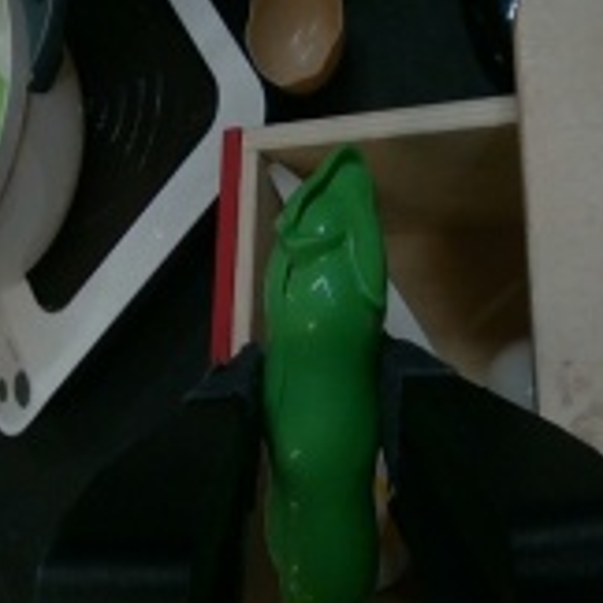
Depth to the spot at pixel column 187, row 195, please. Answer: 24.2 cm.
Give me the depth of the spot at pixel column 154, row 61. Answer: 25.3 cm.
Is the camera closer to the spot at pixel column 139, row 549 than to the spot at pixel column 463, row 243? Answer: Yes.
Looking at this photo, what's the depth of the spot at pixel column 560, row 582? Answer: 7.2 cm.
